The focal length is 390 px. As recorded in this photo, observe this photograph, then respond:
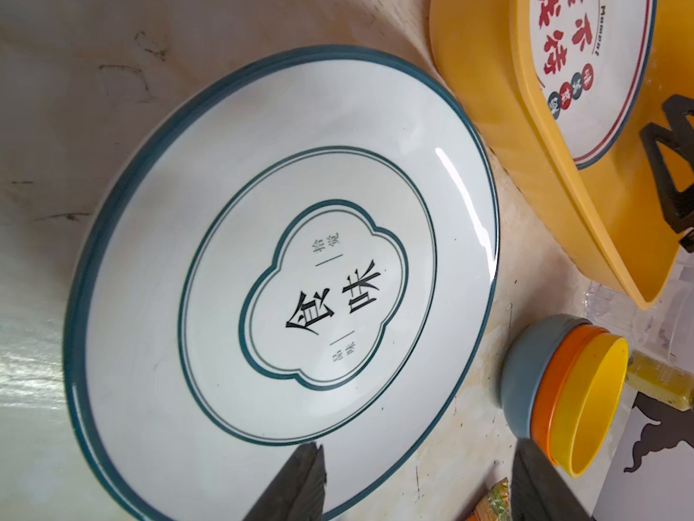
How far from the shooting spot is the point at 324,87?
149 mm

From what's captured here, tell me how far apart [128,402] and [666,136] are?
38.8cm

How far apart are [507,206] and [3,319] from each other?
0.272m

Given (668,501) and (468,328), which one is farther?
(668,501)

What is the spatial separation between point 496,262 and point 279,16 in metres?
0.165

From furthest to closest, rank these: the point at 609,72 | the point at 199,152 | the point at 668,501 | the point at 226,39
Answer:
the point at 668,501 → the point at 609,72 → the point at 226,39 → the point at 199,152

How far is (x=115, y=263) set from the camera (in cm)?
12.4

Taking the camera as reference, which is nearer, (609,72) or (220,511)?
(220,511)

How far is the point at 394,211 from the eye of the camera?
0.199m

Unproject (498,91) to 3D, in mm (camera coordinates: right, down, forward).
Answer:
(72, -75, 174)

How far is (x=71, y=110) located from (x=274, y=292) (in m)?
0.087

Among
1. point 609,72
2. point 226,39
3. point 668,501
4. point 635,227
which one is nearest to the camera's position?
point 226,39

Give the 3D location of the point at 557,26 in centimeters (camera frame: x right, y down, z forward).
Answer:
(14.4, -15.0, 24.2)

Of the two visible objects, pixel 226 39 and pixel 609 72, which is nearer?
pixel 226 39

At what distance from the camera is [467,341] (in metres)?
0.237

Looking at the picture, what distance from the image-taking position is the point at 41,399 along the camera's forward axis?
6.18 inches

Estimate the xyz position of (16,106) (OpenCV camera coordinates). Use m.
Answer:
(-0.095, -0.043, 0.132)

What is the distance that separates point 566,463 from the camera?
0.899 ft

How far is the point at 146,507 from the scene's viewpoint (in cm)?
14.7

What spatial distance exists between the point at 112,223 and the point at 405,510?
0.284 m

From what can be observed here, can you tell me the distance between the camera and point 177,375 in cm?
15.8

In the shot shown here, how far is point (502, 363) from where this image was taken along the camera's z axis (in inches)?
13.10

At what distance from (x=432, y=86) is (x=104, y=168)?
0.420ft
